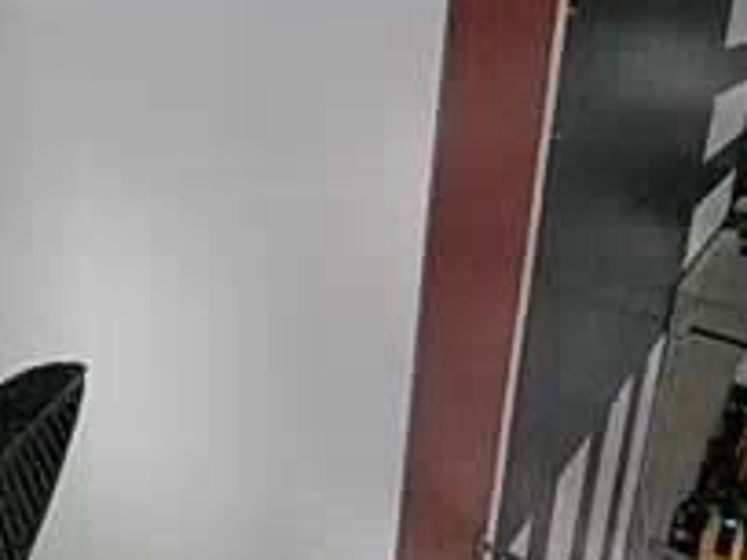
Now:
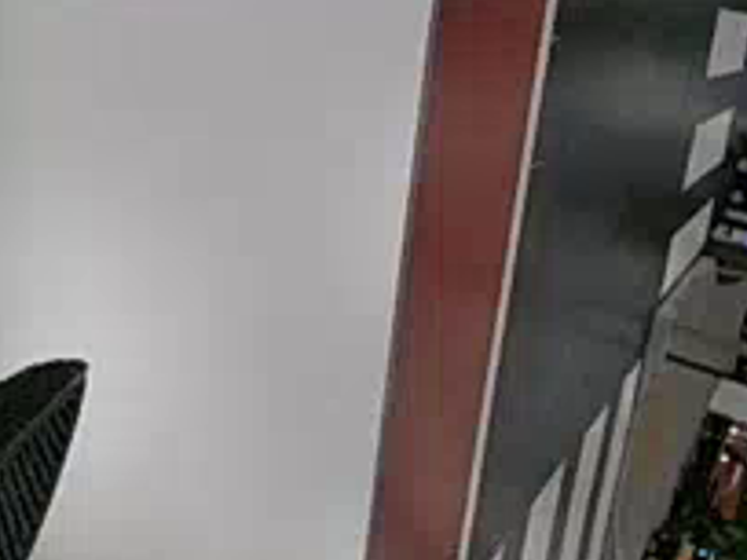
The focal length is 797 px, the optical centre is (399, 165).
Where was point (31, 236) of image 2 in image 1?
[70, 182]
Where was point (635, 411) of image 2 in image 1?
[660, 384]
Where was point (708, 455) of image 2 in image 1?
[734, 427]
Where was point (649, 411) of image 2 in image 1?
[675, 384]
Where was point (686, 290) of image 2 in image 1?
[708, 263]
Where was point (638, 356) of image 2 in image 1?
[662, 330]
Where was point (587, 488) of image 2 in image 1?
[614, 461]
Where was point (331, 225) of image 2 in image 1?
[358, 180]
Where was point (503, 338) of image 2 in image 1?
[526, 312]
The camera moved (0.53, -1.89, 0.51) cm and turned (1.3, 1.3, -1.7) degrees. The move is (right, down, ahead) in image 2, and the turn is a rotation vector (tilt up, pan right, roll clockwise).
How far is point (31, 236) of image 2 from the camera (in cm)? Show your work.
Same point in image 1: (70, 182)
Lens distortion: small
Corrected for the turn = (70, 182) rotated by (-1.3, -1.3, 1.7) degrees = (48, 190)
Disparity in y = 190 - 236 = -46 px
Pixels from centre = 190 - 165 = 25 px
Depth = (focal length * move down - pixels from centre * move ahead) / disparity = (797 * (-1.89) - 25 * 0.51) / (-46) = (-1506.33 - 12.75) / (-46) = -1519.08 / (-46) = 33.0 cm
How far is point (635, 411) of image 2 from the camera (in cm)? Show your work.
Same point in image 1: (660, 384)
Lens distortion: small
Corrected for the turn = (660, 384) rotated by (-1.3, -1.3, 1.7) degrees = (635, 409)
Disparity in y = 409 - 411 = -2 px, too small to triangulate
Depth by eye ≈ 653.9 cm
